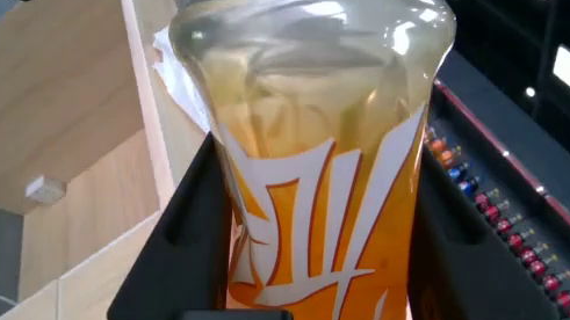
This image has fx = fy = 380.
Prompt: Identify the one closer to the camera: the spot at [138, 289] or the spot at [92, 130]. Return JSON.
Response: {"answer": "spot at [138, 289]"}

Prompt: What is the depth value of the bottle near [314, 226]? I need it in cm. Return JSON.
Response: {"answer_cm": 8.4}

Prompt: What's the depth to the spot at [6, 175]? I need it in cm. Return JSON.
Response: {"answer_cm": 118.0}

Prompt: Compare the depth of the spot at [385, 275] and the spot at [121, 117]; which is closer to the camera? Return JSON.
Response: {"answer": "spot at [385, 275]"}

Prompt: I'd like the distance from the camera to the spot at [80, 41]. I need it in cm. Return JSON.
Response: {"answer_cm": 97.4}

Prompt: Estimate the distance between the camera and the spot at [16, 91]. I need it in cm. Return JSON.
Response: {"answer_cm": 101.0}

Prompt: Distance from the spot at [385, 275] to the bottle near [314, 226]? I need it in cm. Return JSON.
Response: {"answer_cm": 2.3}

